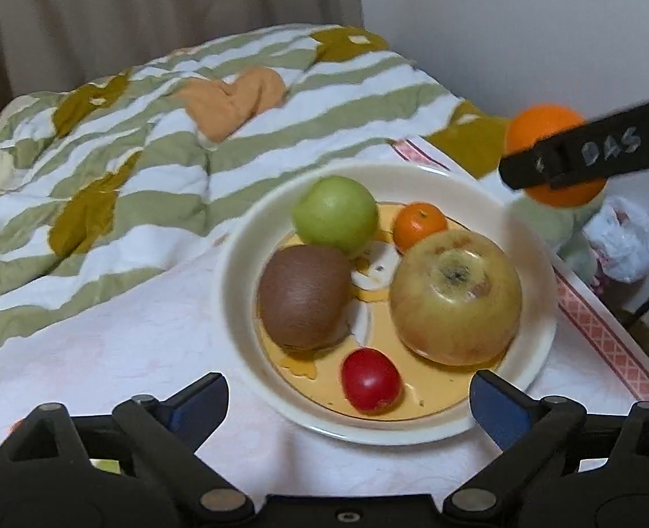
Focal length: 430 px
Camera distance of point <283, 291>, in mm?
roughly 228 millimetres
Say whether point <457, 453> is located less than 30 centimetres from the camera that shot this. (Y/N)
Y
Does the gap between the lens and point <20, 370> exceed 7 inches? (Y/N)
Y
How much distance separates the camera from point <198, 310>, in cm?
roughly 27.2 centimetres
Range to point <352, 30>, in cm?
roughly 100.9 centimetres
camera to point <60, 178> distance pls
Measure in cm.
roughly 70.4 centimetres
